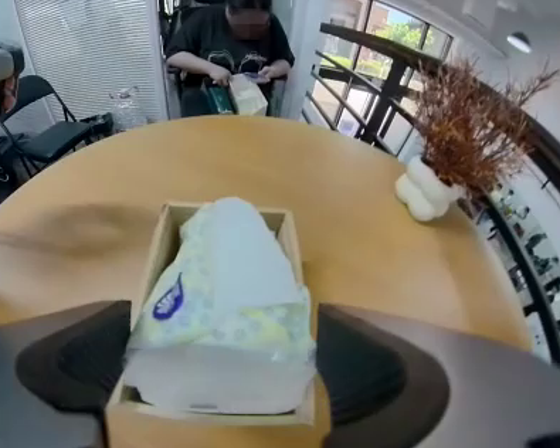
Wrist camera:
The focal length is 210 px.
Any idea how far point (322, 294) is from point (321, 210) (mm)? Roughly is fine. Number only.
Answer: 119
How far is point (374, 226) from where the picture was taken (mm)? Roughly is fine. Number only.
Answer: 312
From where this photo was taken, how far away is point (322, 294) (mm)? Roughly is fine. Number only.
Answer: 232
Tell me the distance from the camera to point (321, 210). Use mm. Roughly is fine. Number only.
Answer: 306
Depth reading at point (204, 133) (mm)? Roughly is fine. Number only.
Answer: 366
Distance between point (204, 133) and point (192, 54) please
Use mm. Roughly is fine. Number only.
Answer: 709
i need the depth for point (192, 54)
Use mm. Roughly is fine. Number only.
Answer: 715
